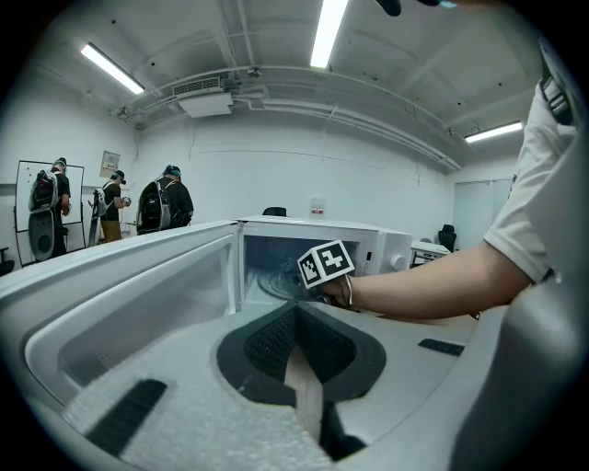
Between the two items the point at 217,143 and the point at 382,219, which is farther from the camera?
the point at 382,219

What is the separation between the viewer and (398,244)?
0.960ft

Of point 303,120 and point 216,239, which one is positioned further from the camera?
point 303,120

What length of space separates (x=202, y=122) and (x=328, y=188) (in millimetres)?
2893

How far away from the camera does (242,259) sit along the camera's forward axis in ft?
1.04

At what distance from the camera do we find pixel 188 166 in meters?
2.17

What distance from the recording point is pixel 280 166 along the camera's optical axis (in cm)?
231.5

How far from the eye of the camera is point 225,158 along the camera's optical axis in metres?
2.22

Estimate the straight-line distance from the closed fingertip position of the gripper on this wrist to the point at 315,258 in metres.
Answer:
0.14

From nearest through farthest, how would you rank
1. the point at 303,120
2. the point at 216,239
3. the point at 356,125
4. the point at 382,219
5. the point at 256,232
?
the point at 216,239 < the point at 256,232 < the point at 356,125 < the point at 303,120 < the point at 382,219

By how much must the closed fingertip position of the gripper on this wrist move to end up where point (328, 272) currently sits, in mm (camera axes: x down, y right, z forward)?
(14, 51, 124)

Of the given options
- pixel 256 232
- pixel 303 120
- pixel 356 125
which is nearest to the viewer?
pixel 256 232

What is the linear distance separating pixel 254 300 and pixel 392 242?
15.06 inches

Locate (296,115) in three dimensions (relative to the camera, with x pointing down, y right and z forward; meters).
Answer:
(-2.288, 0.045, 2.184)

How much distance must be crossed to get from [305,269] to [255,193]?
2.34 metres

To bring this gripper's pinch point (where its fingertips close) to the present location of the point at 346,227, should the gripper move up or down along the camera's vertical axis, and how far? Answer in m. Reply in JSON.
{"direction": "up", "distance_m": 0.069}

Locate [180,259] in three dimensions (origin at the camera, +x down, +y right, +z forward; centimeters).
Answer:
(2.7, -11.8, 12.0)

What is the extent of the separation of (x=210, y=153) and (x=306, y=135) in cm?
185.3

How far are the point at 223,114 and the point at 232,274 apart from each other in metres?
3.32

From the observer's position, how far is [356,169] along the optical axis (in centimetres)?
240.1

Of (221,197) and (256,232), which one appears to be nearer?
(256,232)

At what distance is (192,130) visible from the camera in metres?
2.06

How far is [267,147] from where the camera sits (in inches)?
88.61

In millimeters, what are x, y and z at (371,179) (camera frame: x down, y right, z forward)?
(-1084, 1522, 2445)

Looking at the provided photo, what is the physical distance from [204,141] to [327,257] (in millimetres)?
3206

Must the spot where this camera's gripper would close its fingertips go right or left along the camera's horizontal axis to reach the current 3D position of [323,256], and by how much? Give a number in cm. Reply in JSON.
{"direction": "right", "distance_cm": 4.5}

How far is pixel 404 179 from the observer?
249.1 centimetres
